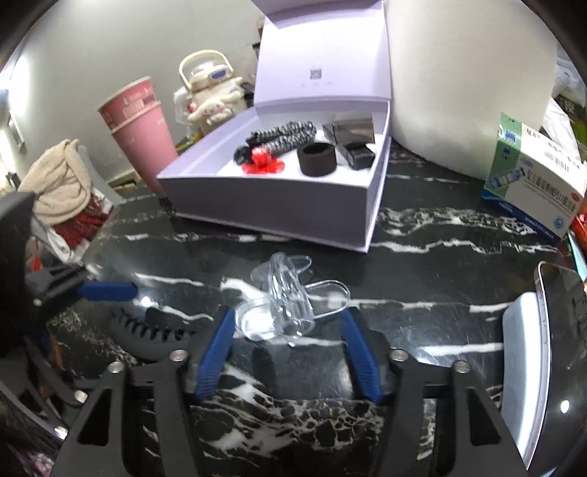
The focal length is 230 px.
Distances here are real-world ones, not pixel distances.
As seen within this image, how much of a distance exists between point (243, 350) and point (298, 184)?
0.376 ft

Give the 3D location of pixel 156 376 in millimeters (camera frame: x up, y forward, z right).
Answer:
(-45, 61, -47)

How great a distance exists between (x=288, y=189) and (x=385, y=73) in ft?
0.83

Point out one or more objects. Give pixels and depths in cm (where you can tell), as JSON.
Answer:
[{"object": "medicine carton", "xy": [536, 184]}, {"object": "clear plastic clip", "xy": [290, 301]}, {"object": "black ring", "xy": [317, 158]}, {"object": "black marble table", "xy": [422, 264], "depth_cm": 14.6}, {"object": "phone", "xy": [554, 367]}]

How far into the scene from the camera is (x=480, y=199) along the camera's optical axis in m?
0.17

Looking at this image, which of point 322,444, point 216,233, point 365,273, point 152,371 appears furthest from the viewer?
point 216,233

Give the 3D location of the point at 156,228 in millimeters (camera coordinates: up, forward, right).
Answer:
(29, 253, -170)

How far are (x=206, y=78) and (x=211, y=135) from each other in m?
0.13

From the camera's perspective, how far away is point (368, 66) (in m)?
0.23

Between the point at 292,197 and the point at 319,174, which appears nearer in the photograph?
the point at 292,197

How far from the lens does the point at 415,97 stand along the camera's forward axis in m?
0.19

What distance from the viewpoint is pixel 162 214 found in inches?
10.63

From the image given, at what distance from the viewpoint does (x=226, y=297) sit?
0.539 ft

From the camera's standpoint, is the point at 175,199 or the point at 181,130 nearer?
the point at 175,199

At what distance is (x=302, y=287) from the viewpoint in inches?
6.10

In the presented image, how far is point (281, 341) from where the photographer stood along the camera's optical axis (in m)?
0.13

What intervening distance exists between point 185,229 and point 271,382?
18.5 centimetres

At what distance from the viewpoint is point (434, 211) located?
0.17 m
